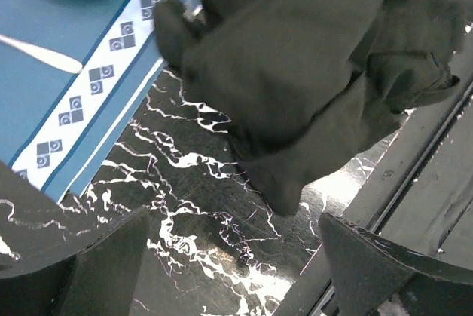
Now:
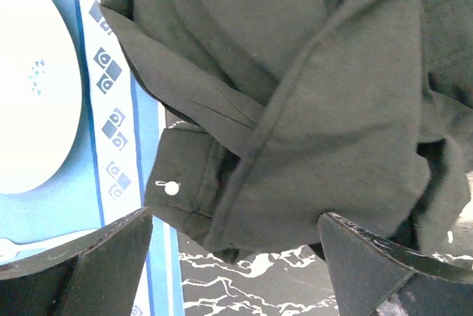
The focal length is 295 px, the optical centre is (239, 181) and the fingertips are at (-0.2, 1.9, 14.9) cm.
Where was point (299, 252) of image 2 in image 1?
[222, 165]
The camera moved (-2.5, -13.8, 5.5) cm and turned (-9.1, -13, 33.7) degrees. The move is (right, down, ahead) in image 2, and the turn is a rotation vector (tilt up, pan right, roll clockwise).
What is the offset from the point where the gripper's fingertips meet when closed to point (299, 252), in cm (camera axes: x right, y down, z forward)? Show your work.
Match in image 1: (222, 165)
Lens distortion: small
With the camera's turn undone = (222, 165) rotated by (9.1, 13, -33.7) degrees = (266, 112)
Parallax in y = 112 − 252 = -140 px
Pixels from centre = 112 − 181 = -69 px
Depth = (focal length × move down − pixels from centre × move ahead) / parallax = (295 × (-13.8) − (-69) × 5.5) / (-140) = (-4071 − (-379.5)) / (-140) = -3691.5 / (-140) = 26.4 cm
Right of the camera = (x − centre x) × depth / focal length = (299 − 239) × 26.4 / 295 = 5.4 cm
Down from the camera = (y − centre y) × depth / focal length = (252 − 181) × 26.4 / 295 = 6.4 cm
Offset = (right, down, depth) − fingertips = (5.4, 6.4, 26.4) − (-0.2, 1.9, 14.9) = (5.6, 4.5, 11.5) cm
Between the fingers? no
